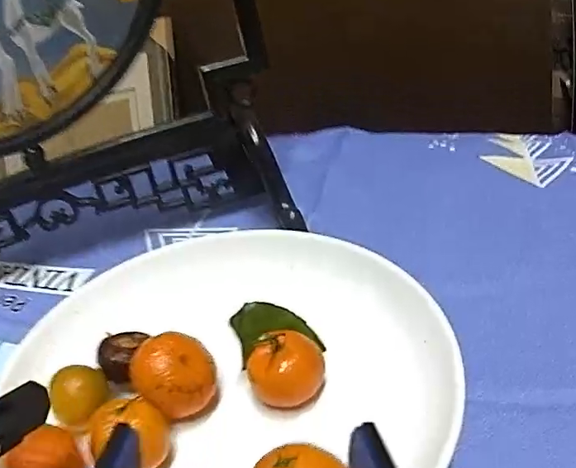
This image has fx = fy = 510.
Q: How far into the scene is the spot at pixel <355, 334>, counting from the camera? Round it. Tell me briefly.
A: 29 centimetres.
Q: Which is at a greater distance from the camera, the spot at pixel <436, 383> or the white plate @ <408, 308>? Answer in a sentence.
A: The white plate @ <408, 308> is further.
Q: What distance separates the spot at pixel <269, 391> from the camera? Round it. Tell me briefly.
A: About 24 centimetres.
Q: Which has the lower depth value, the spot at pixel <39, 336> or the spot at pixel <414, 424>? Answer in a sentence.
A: The spot at pixel <414, 424> is in front.
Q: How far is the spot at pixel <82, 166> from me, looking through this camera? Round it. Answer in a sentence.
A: I'd say 39 centimetres.
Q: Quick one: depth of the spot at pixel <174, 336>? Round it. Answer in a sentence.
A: The spot at pixel <174, 336> sits about 26 centimetres away.
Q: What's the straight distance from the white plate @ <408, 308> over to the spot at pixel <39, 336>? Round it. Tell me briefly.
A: Estimated: 23 centimetres.
